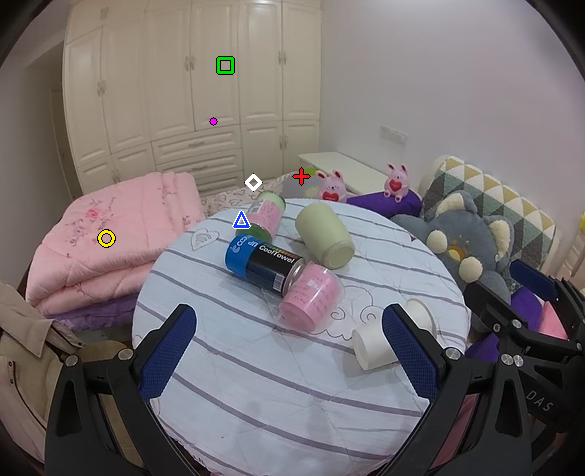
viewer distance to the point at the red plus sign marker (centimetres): 145
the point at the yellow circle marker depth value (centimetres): 68
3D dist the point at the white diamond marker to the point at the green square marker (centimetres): 116
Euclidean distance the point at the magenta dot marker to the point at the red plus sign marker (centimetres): 95
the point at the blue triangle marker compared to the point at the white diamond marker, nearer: point at the blue triangle marker
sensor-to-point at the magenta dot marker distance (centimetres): 165
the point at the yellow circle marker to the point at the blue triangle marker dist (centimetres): 65
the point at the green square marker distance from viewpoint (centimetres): 138
